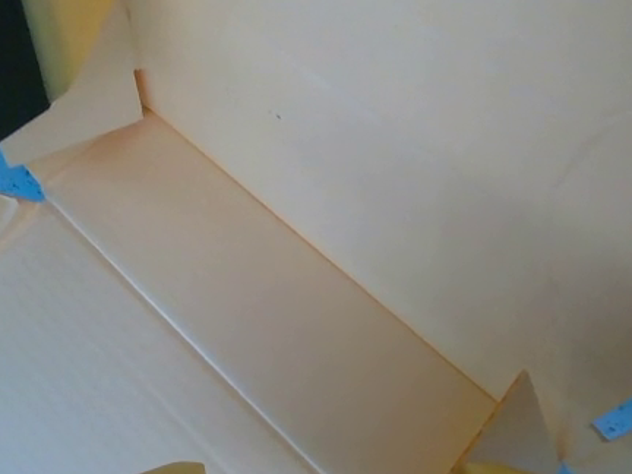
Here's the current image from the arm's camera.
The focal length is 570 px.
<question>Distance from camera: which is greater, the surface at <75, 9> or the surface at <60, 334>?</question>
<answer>surface at <60, 334></answer>
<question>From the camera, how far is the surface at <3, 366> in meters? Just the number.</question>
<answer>0.139</answer>
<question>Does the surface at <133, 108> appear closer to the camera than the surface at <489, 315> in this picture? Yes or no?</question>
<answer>No.</answer>
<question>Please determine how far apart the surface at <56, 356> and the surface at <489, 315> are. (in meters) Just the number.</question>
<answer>0.102</answer>
